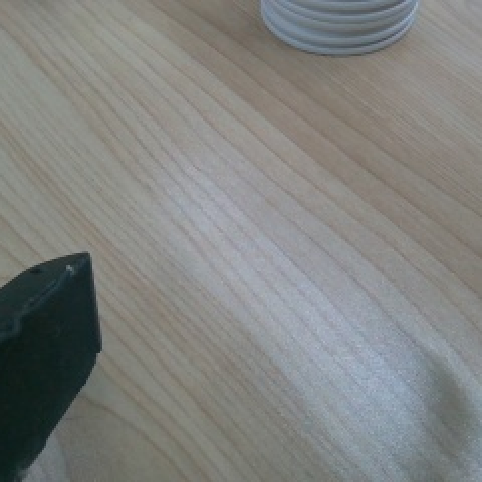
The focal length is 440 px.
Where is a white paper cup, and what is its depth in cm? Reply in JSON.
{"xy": [328, 27], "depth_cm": 17.7}
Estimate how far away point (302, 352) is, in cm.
12.4
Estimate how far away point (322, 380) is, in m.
0.120
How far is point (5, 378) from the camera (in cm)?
6.1
